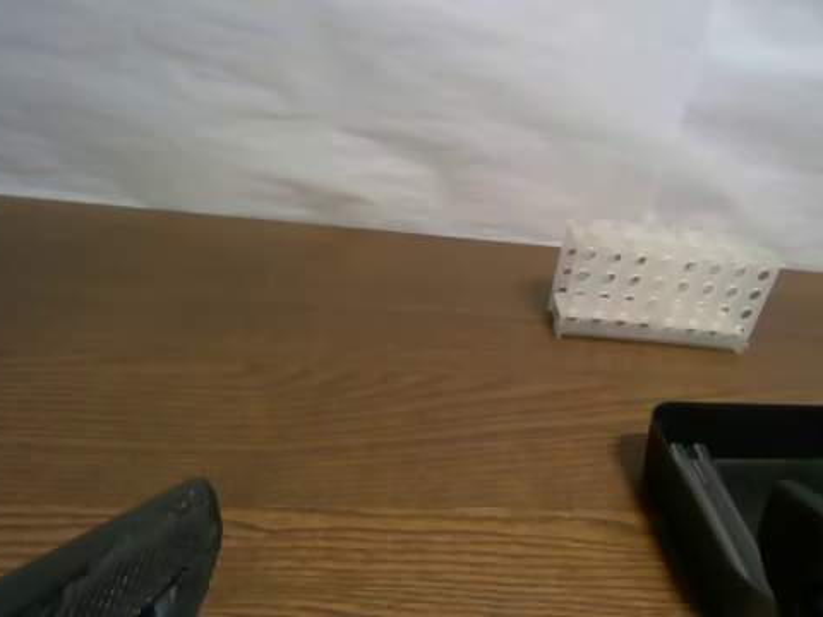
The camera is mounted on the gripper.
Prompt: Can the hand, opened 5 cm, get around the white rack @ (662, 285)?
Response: No

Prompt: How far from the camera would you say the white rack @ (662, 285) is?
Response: Its depth is about 48.9 cm.

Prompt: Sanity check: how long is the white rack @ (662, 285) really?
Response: around 19.1 cm

